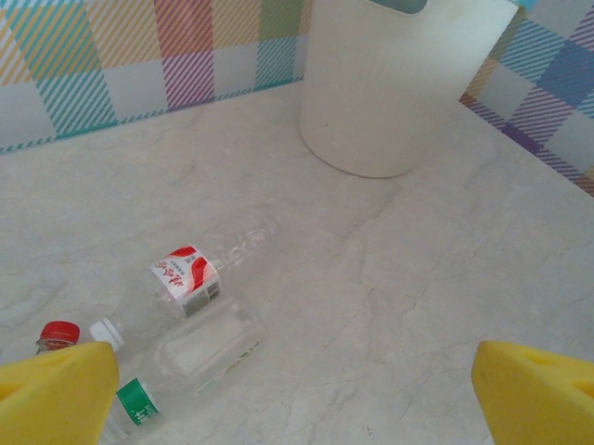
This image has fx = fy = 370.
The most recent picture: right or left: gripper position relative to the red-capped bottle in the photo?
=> right
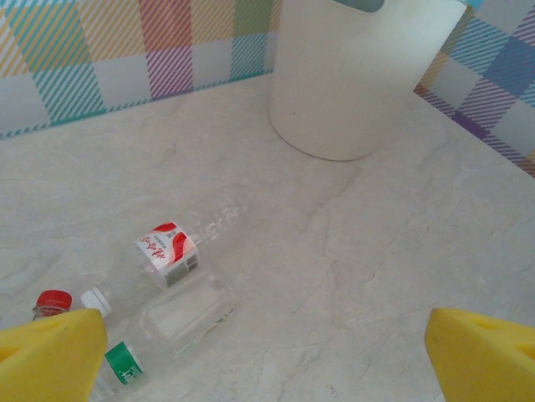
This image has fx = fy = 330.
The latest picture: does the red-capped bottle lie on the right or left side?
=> left
